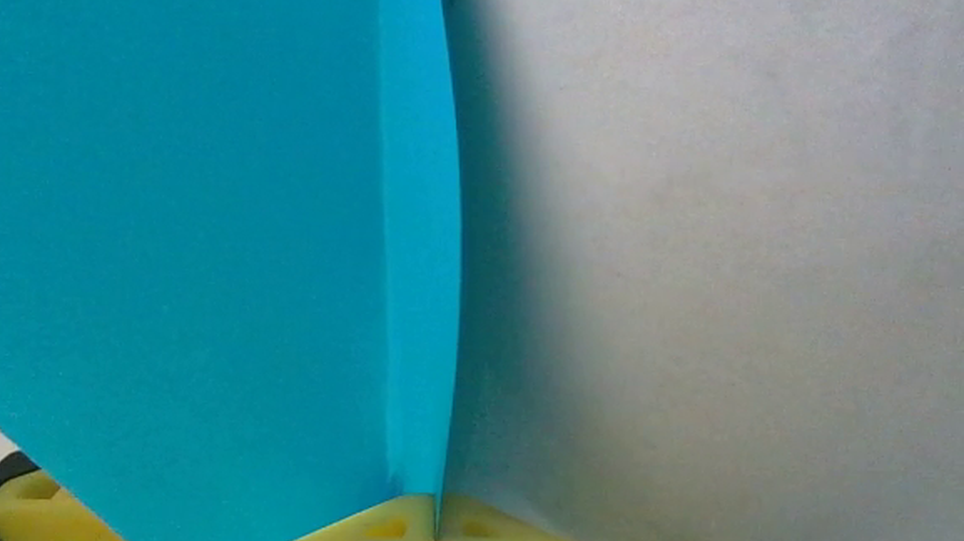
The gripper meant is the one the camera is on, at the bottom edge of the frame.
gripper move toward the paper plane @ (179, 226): left by 3.5 centimeters / up by 4.0 centimeters / forward by 1.5 centimeters
